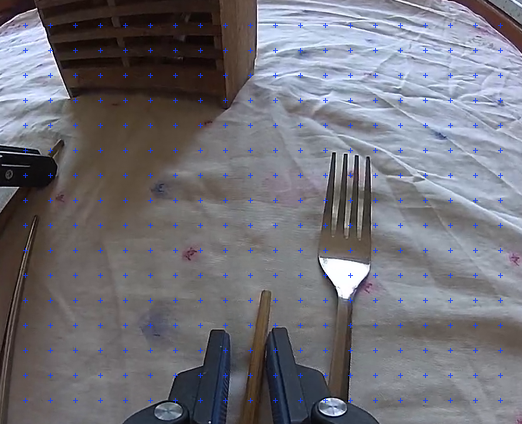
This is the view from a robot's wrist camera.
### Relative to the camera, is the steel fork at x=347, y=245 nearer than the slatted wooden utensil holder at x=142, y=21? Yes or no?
Yes

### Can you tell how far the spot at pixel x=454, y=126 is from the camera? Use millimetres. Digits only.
214

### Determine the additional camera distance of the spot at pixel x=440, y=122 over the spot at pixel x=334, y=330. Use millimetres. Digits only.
90

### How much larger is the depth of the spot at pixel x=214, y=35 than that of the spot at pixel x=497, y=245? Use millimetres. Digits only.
42

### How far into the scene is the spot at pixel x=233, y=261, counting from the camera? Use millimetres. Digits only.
148

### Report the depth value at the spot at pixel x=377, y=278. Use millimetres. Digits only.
141

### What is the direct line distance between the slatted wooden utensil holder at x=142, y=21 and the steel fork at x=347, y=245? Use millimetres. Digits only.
178

